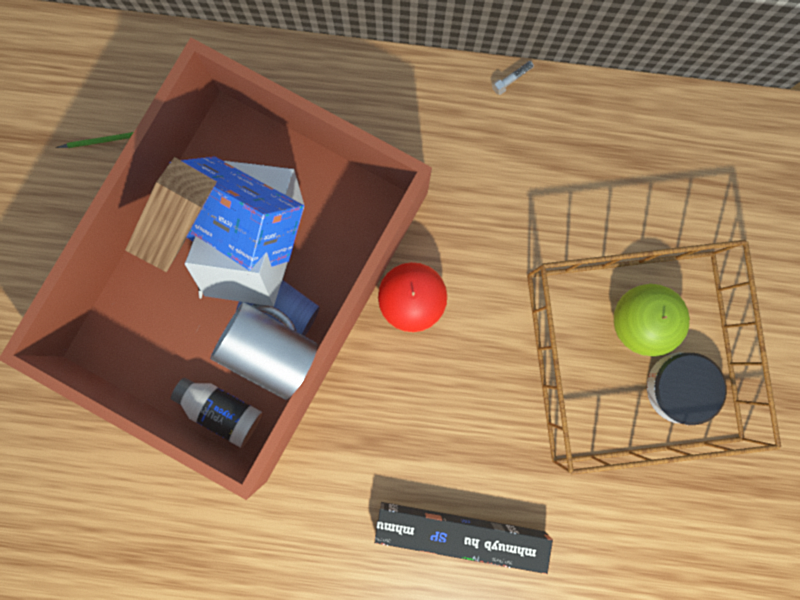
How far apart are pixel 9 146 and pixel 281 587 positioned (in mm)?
634

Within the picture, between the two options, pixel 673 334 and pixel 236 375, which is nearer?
pixel 673 334

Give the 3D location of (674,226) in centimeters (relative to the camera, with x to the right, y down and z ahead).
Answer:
(33.9, -9.1, 90.6)

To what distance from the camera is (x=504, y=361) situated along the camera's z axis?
0.891 metres

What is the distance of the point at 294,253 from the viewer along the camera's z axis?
0.898m

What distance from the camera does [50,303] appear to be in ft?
2.586

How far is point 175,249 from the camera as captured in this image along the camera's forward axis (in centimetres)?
76.0

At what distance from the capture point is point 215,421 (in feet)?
2.740

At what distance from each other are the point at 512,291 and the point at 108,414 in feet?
1.570

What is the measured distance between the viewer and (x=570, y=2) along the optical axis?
1.142 meters

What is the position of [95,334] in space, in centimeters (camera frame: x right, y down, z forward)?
(-36.9, 4.2, 88.9)

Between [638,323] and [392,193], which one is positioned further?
[392,193]

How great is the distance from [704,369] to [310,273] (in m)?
0.479

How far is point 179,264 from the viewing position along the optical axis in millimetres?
897

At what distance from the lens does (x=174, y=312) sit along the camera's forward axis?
89.2cm

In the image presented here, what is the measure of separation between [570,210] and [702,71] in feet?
2.016

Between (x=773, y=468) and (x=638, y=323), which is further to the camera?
(x=773, y=468)
